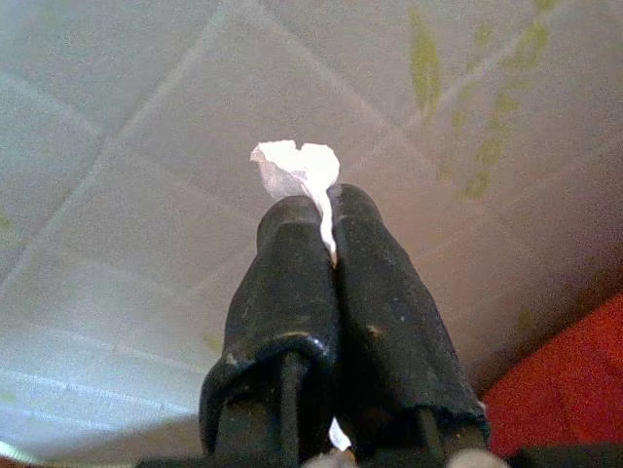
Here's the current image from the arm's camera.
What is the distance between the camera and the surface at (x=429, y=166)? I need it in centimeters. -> 24.3cm
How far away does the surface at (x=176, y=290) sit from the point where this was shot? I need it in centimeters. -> 29.8cm
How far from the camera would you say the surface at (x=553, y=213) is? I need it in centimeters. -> 28.5cm
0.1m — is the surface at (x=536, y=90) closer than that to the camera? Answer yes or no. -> no
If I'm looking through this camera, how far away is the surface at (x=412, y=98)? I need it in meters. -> 0.208m
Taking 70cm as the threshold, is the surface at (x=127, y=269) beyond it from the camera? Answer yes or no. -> no
